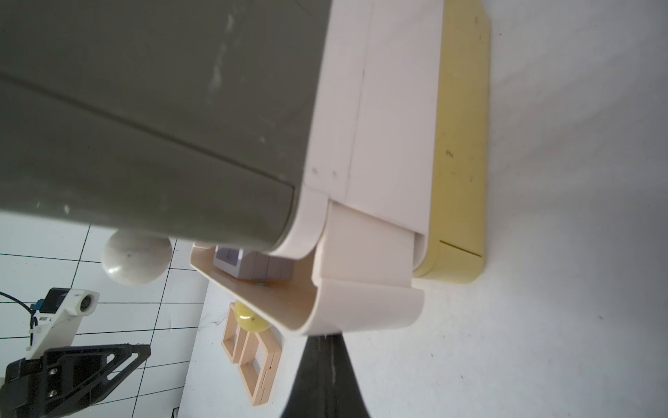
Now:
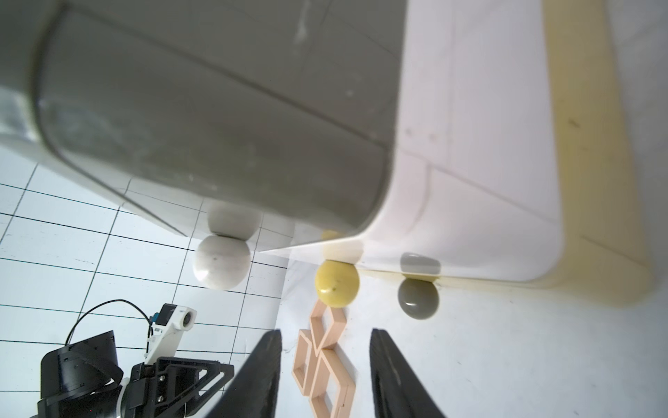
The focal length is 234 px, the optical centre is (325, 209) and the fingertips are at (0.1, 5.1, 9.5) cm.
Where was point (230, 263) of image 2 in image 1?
[148, 259]
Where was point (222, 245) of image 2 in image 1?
[138, 240]
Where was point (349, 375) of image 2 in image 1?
[277, 341]
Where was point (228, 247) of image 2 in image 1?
[144, 243]
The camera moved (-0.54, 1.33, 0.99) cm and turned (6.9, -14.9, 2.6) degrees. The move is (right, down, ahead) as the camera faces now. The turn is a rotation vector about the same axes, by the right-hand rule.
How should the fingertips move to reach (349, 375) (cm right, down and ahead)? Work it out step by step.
In image 1: (277, 341)
Lens distortion: small
With the camera's turn undone = (277, 341) rotated by (-6.9, 14.9, -2.6) degrees = (344, 379)
Parallax in x = 344 - 349 = -5 px, too small to triangulate
Depth by eye ≈ 28.8 cm
Right of the camera ≈ 3.0 cm
Down from the camera ≈ 19.1 cm
Offset = (right, down, depth) - fingertips = (3.0, 19.1, 28.8) - (0.1, 5.1, 9.5) = (2.9, 14.0, 19.3) cm
Between the fingers? no
